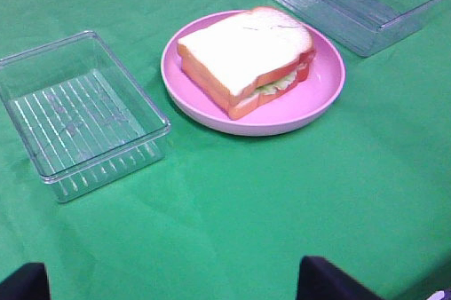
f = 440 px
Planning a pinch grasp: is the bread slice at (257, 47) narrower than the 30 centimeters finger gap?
yes
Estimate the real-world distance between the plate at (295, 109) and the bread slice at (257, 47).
8.2 centimeters
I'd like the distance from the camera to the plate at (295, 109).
49.7 centimeters from the camera.
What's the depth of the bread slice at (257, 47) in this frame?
Around 49.9 centimeters.
